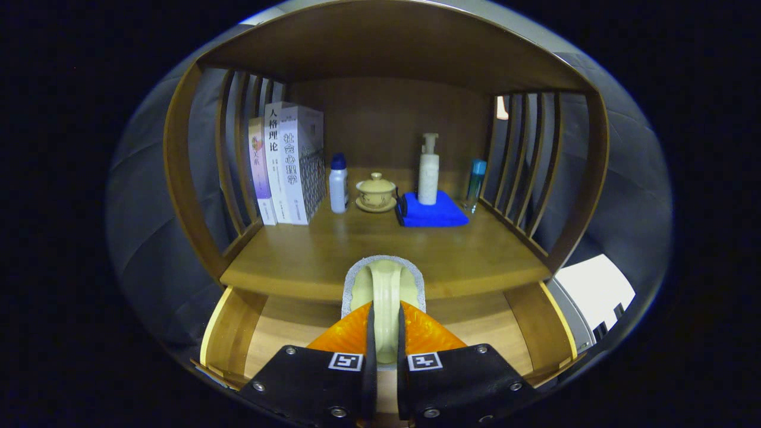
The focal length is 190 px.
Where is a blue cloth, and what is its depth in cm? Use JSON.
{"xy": [442, 214], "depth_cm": 37.2}
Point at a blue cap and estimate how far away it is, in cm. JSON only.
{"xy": [339, 161], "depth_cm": 34.8}
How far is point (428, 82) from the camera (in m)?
0.348
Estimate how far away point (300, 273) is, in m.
0.241
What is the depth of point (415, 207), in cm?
39.6
